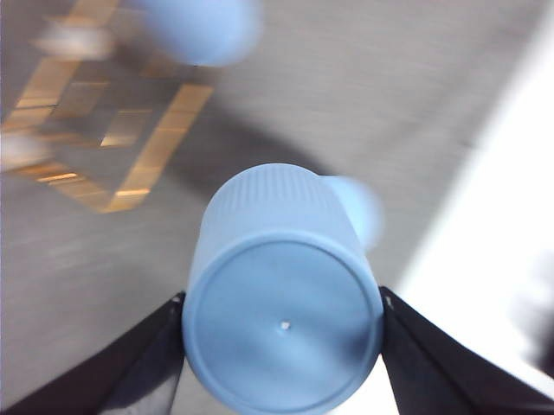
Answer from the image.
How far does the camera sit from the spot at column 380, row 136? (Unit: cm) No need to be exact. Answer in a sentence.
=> Looking through the camera, the spot at column 380, row 136 is about 37 cm away.
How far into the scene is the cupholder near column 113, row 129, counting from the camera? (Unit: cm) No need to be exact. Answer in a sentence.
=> The cupholder near column 113, row 129 has a depth from the camera of 39 cm.
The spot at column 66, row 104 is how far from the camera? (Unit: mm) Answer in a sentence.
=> From the viewpoint of this photo, the spot at column 66, row 104 is 388 mm away.
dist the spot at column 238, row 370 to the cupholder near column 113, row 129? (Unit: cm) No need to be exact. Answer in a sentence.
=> The distance of the spot at column 238, row 370 from the cupholder near column 113, row 129 is about 34 cm.
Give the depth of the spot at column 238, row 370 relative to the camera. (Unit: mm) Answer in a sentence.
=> From where the picture was taken, the spot at column 238, row 370 is about 108 mm away.
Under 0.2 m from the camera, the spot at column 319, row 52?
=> nope
